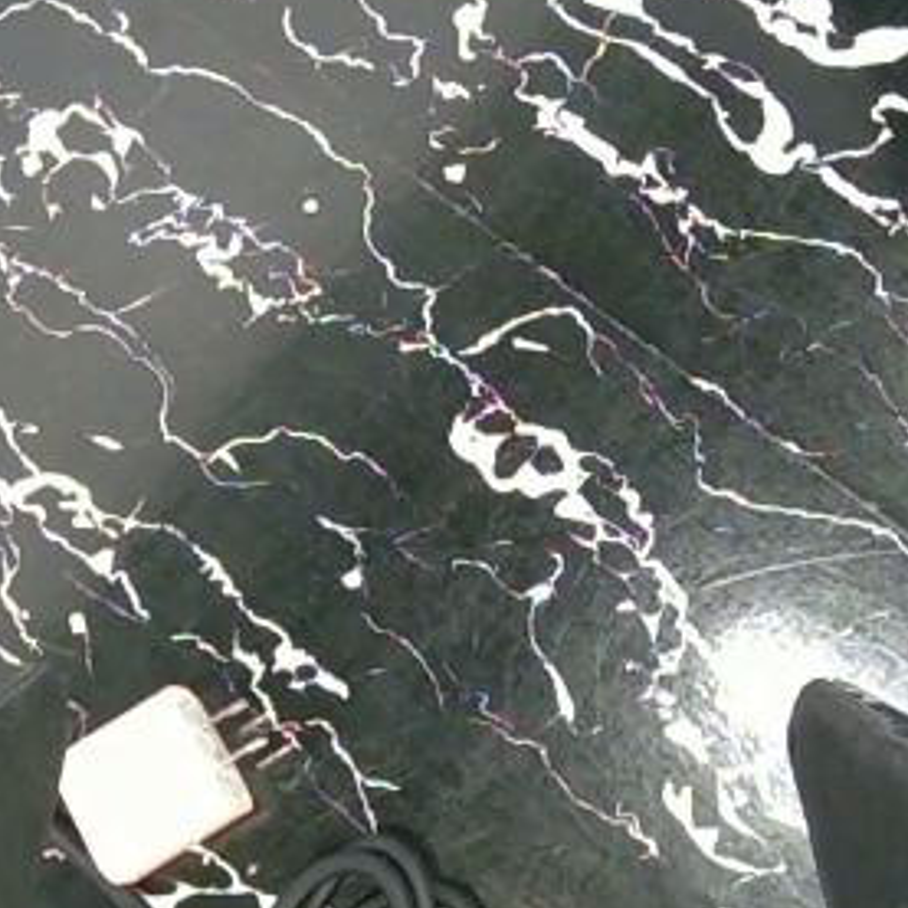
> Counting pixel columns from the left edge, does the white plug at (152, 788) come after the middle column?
no
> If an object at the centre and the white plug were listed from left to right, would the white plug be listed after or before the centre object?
before
